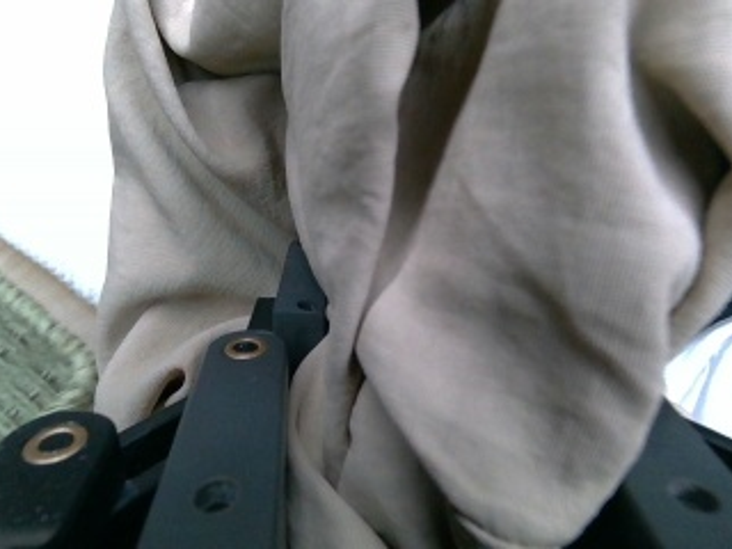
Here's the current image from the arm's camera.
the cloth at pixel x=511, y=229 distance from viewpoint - 0.059 metres
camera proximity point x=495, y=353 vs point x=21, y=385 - point x=495, y=353
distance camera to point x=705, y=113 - 0.054 metres
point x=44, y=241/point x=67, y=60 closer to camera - point x=44, y=241
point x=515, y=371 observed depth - 0.061 metres
